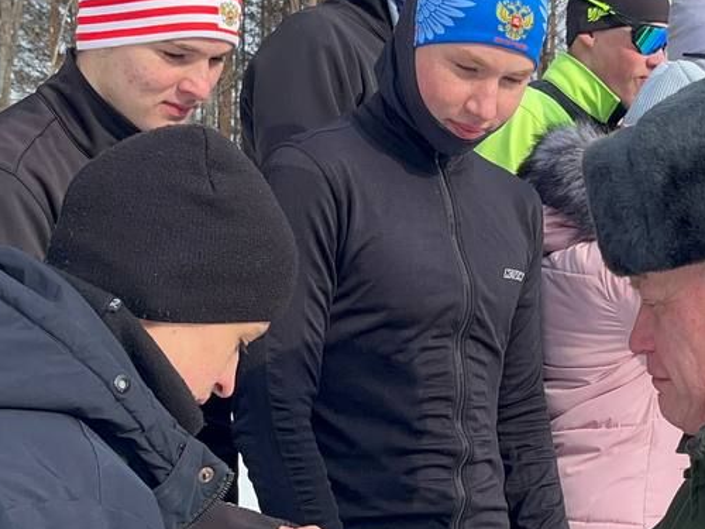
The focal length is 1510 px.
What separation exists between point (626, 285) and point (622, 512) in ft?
1.50

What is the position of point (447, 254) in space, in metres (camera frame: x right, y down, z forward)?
(0.16, -0.02, 2.57)

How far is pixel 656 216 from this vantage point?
65.6 inches

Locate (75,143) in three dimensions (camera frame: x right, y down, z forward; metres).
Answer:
(-0.48, -0.21, 2.70)

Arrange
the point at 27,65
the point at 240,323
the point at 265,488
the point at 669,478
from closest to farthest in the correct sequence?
1. the point at 240,323
2. the point at 265,488
3. the point at 669,478
4. the point at 27,65

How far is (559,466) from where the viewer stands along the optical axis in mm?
3006

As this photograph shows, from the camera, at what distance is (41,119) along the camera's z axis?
8.77ft

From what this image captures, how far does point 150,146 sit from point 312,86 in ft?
4.72

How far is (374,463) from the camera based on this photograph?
2.50 m

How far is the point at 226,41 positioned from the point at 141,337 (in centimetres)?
135

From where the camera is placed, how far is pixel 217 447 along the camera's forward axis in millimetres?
2741

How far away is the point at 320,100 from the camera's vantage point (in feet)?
10.1

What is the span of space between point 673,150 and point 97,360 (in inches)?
26.2

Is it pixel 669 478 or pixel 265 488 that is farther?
pixel 669 478

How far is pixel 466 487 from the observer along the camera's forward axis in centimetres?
254

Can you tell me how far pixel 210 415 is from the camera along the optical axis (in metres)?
2.69

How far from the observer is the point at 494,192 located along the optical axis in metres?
2.74

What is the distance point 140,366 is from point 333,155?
1.02 meters

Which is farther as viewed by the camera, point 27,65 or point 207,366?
point 27,65

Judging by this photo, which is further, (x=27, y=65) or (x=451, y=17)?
(x=27, y=65)

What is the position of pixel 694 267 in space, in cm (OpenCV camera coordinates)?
(39, 0, 168)

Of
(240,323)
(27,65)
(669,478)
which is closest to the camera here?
(240,323)

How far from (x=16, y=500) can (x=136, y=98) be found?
1565mm
